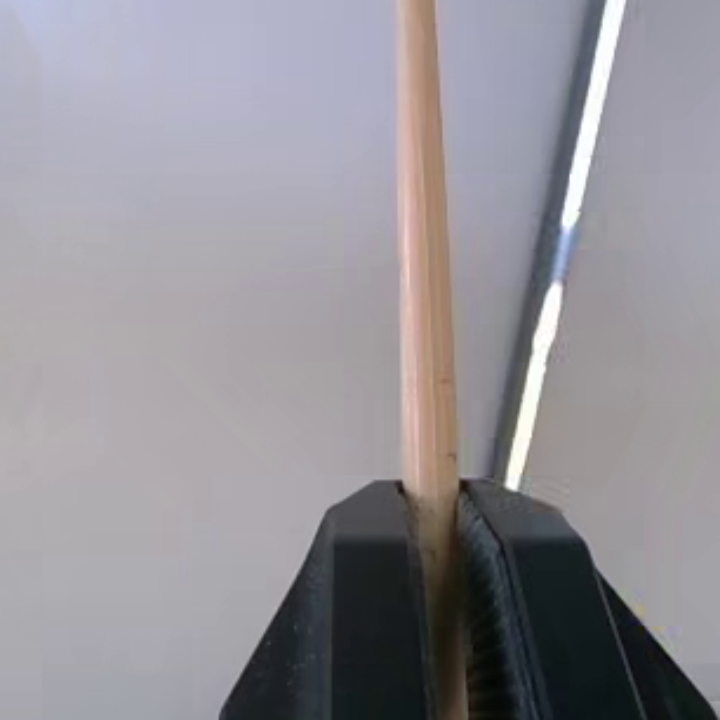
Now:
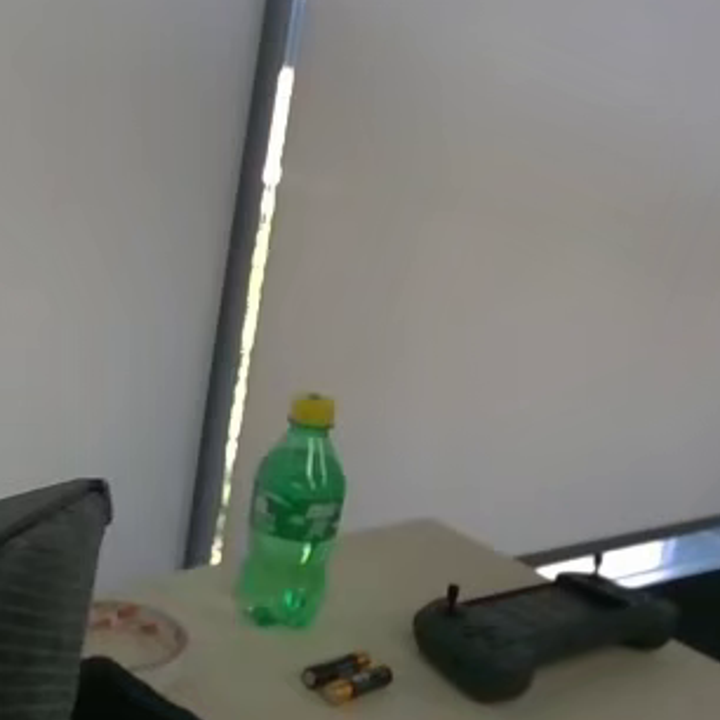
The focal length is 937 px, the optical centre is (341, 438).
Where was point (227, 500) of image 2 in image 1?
hidden
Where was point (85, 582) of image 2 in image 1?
on the gripper
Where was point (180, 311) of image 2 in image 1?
hidden
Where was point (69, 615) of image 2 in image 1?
on the gripper
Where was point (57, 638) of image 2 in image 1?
on the gripper
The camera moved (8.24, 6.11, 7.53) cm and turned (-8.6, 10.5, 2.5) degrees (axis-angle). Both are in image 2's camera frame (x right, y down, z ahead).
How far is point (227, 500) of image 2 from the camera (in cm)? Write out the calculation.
In image 1: hidden, so can't triangulate
Estimated depth ≈ 101.4 cm
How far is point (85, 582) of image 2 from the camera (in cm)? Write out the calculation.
In image 1: it moves with the camera, so can't triangulate
Estimated depth ≈ 9.7 cm
